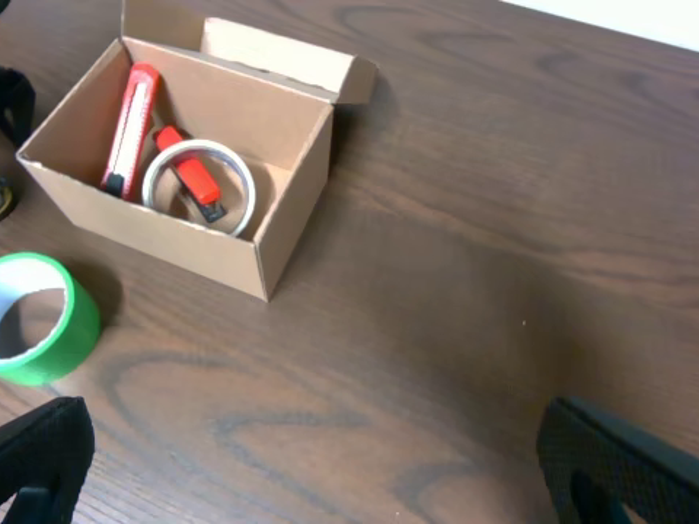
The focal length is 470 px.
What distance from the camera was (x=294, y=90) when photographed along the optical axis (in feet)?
1.189

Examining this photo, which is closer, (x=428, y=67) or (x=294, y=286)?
(x=294, y=286)

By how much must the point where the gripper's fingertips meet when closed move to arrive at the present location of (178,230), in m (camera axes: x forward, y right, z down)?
(0.221, -0.110, -0.056)

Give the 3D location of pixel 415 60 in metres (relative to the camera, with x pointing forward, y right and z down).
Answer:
(0.531, 0.073, -0.224)

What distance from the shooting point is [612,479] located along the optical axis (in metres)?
0.074

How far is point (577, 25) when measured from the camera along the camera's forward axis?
57.8 cm

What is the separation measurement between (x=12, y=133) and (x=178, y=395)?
0.827 ft

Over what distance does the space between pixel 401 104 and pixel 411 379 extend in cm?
28.7

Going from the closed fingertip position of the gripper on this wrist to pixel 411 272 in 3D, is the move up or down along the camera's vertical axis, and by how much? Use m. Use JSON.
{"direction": "up", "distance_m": 0.025}

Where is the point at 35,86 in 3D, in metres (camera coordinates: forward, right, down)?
(0.472, -0.333, -0.187)

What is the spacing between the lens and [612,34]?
57.5 cm

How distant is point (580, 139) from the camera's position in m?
0.496

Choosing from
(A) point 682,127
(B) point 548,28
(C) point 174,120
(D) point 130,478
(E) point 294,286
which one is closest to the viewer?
(D) point 130,478

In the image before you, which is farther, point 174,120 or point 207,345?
point 174,120

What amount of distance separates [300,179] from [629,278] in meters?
0.299

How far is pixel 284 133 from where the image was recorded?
1.331ft

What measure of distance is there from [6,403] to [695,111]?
27.67 inches

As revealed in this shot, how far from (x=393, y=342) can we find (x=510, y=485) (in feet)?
0.421

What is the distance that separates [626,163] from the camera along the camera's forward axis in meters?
0.485

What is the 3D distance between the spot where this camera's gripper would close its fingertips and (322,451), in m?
0.267

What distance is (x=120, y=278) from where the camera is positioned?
38.5 centimetres

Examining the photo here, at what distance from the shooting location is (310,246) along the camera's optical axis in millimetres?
414

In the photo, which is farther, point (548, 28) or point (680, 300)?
point (548, 28)

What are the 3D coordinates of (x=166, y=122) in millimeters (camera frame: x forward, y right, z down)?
(451, -180, -137)

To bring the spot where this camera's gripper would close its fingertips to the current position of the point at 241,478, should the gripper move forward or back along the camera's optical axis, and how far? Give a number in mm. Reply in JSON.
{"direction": "forward", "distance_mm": 233}

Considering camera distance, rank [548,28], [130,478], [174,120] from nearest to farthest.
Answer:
[130,478] < [174,120] < [548,28]

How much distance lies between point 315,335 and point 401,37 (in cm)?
37.0
